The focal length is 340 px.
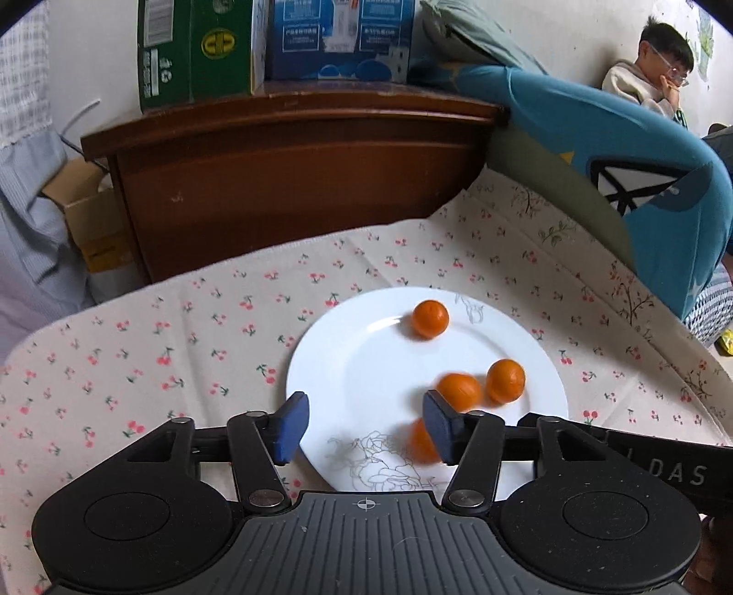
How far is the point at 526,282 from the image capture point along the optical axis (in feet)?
1.136

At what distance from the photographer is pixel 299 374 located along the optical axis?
0.751ft

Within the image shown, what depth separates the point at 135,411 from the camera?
202mm

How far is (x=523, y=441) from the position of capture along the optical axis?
91 millimetres

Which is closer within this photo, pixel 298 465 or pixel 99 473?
pixel 99 473

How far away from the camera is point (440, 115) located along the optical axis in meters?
0.333

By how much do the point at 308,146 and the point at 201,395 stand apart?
0.868ft

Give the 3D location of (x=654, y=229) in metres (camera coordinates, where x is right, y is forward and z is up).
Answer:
(0.257, 0.219, 0.078)

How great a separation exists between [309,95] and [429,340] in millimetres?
255

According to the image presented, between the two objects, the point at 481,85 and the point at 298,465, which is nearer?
the point at 298,465

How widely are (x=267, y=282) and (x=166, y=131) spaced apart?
0.184m

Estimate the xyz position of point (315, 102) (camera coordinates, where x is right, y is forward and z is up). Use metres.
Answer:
(-0.050, 0.284, 0.207)

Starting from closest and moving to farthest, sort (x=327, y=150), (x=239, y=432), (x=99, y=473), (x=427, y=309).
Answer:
(x=99, y=473)
(x=239, y=432)
(x=427, y=309)
(x=327, y=150)

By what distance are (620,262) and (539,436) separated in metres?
0.275

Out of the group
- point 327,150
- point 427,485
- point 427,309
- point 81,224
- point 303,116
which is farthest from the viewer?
point 81,224

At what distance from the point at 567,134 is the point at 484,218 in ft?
0.486

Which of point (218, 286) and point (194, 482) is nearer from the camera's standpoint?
point (194, 482)

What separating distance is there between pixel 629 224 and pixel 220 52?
1.338ft

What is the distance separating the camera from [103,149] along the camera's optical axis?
23.0 cm

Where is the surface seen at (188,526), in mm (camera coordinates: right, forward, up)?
(-32, 47, -38)

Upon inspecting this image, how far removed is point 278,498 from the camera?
5.9 centimetres

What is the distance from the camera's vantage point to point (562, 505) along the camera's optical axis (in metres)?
0.049

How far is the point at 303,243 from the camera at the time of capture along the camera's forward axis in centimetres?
36.3
